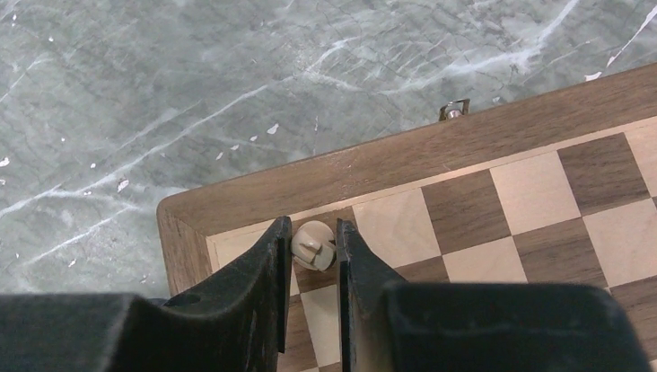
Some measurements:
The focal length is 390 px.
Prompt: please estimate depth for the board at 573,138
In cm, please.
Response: 17

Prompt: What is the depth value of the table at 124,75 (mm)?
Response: 210

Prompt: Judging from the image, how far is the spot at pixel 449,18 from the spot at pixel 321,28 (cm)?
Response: 7

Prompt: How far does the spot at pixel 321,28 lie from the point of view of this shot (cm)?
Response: 21

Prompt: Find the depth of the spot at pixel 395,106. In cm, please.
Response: 20

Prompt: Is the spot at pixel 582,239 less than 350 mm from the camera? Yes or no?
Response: Yes.

